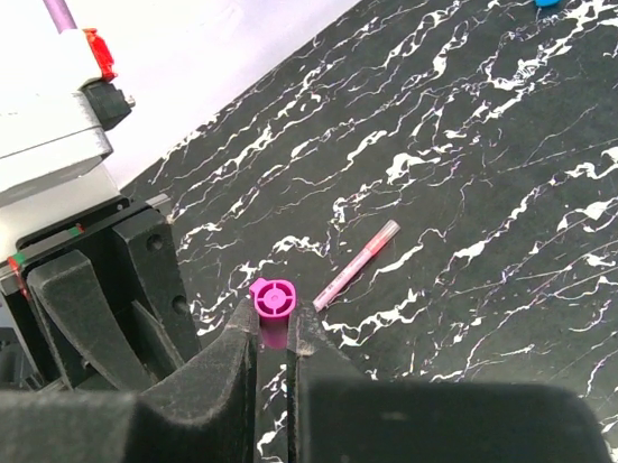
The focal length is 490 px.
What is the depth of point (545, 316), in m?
0.40
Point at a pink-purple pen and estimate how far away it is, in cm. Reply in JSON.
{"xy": [390, 230], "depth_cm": 48.4}
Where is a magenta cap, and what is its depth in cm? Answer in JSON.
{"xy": [271, 293], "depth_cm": 13.6}
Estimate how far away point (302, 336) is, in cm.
10.8
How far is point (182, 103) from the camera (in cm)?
67.7
